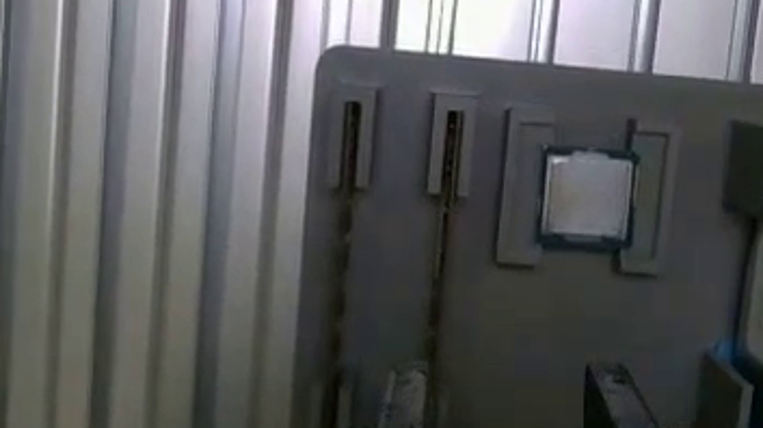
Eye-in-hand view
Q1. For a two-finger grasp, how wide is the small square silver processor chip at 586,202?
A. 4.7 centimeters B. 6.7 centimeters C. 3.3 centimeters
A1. C. 3.3 centimeters

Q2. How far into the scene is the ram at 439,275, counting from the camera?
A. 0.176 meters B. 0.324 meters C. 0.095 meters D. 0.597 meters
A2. B. 0.324 meters

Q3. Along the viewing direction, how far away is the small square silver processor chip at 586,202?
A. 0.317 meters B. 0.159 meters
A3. A. 0.317 meters

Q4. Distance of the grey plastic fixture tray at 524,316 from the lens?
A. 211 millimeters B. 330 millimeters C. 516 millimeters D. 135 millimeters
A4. B. 330 millimeters

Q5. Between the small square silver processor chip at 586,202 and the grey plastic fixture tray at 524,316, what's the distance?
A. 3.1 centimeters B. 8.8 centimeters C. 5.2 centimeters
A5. C. 5.2 centimeters

